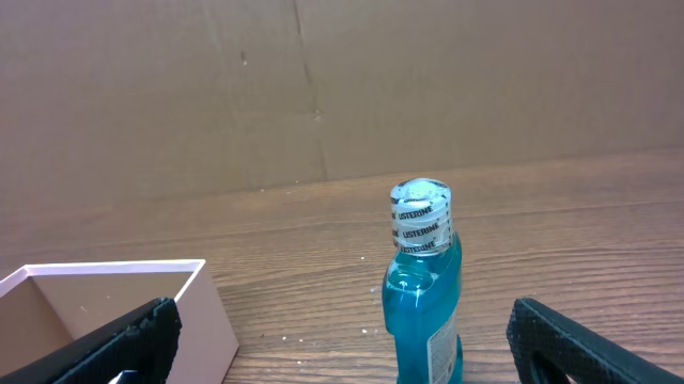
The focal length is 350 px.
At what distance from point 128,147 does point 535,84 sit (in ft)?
2.35

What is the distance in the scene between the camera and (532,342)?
0.08m

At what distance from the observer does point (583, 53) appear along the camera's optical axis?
20.01 inches

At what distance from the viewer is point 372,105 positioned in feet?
1.88

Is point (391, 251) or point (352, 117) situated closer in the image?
point (391, 251)

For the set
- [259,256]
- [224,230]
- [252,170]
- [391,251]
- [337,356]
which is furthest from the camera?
[252,170]

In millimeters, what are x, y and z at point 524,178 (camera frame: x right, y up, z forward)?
(288, 19, 536)

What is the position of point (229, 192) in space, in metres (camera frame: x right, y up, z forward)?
(-0.212, -0.003, 0.669)

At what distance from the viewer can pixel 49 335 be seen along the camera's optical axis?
33.1cm

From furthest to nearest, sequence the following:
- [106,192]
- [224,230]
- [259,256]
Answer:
[106,192] → [224,230] → [259,256]

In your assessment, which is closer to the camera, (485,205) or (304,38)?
(485,205)

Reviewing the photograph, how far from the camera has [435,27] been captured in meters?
0.51

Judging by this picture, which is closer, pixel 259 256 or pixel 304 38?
pixel 259 256

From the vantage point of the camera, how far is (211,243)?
50.8 centimetres

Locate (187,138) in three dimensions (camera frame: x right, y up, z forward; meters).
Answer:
(-0.276, 0.096, 0.629)

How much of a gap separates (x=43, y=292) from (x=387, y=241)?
0.36 metres

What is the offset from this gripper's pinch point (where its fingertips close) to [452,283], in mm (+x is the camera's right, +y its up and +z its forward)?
(61, -14, 89)

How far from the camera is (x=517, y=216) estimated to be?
450mm

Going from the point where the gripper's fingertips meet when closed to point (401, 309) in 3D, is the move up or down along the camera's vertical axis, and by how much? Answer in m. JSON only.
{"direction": "down", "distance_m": 0.026}

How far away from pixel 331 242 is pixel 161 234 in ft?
0.95

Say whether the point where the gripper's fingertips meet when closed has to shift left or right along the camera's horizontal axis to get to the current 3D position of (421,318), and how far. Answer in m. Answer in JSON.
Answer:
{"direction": "right", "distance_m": 0.042}

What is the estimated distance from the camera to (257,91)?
0.58 m

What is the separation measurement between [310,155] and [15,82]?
1.762 ft

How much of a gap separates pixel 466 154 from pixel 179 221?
1.660ft

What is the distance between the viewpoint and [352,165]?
0.62 metres

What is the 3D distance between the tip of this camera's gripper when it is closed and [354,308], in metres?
0.27

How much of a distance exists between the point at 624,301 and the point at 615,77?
37.9 centimetres
